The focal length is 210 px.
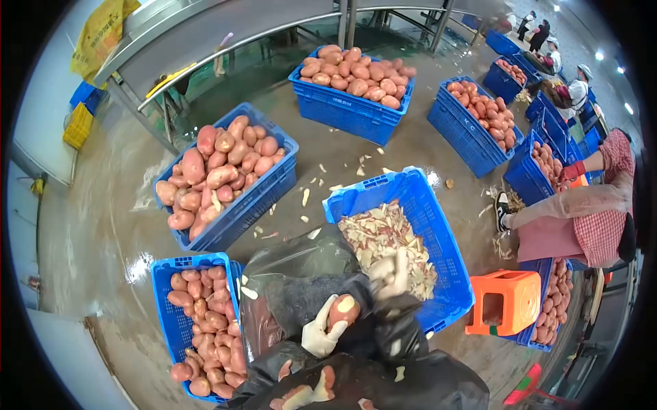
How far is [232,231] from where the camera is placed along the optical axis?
2.659 feet

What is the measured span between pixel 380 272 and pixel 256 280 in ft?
0.929

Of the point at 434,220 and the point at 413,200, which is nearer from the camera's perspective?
the point at 434,220

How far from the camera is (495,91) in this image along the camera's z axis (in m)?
1.410

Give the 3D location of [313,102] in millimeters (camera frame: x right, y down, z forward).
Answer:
(-84, -502, 985)

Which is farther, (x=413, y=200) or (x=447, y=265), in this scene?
(x=413, y=200)

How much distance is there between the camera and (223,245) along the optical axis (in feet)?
2.720

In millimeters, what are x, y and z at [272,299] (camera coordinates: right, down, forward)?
(-135, 230, 439)

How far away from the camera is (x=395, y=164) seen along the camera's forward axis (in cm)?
109.3

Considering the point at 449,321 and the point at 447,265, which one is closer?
the point at 449,321

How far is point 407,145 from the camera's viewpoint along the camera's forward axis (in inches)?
45.09

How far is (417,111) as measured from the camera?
48.59 inches

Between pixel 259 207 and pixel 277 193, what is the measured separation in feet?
0.317

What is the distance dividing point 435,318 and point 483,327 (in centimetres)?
39.7

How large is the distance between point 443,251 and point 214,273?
0.863m

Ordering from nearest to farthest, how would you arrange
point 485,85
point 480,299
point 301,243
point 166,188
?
point 301,243, point 166,188, point 480,299, point 485,85

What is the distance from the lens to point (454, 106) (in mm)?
922

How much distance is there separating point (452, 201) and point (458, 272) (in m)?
0.495

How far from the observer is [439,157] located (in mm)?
1097

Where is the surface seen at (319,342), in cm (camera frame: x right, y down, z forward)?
(-1.9, 27.7, 34.2)

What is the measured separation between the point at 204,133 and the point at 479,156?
52.95 inches

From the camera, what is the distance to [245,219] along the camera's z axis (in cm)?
83.2

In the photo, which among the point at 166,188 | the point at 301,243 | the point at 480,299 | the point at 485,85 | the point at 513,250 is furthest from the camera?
the point at 485,85
